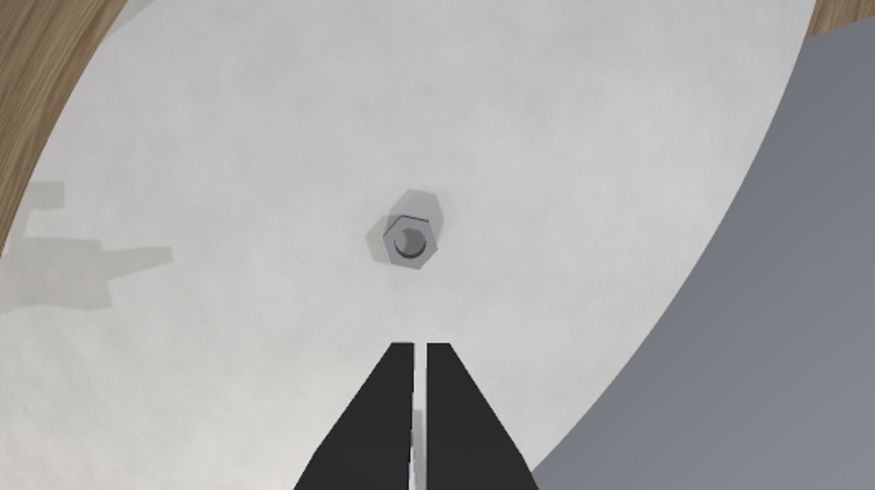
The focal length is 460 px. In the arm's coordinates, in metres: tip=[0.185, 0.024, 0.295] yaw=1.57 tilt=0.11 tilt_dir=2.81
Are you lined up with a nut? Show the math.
Nut: pixel (409, 258)
Where the gripper would land: (410, 240)
Gap right in the image ≈ -0.001 m
Gap up in the image ≈ -0.011 m
Image right, in the arm's axes = (cos(yaw), sin(yaw)) = (cos(1.57), sin(1.57)) = (0.001, 1.000)
Image up, in the arm's axes = (-sin(yaw), cos(yaw)) = (-1.000, 0.001)
Move = gap right × image right + gap up × image up = -0.001 × (0.001, 1.000) + (-0.011) × (-1.000, 0.001) = (0.011, -0.001) m
New position = tip + move = (0.185, 0.024) + (0.011, -0.001) = (0.196, 0.023) m
Length of the move = √(0.011² + (-0.001)²) = 0.011 m
Lined up (within 0.02 m)? 0.011 < 0.02, so yes
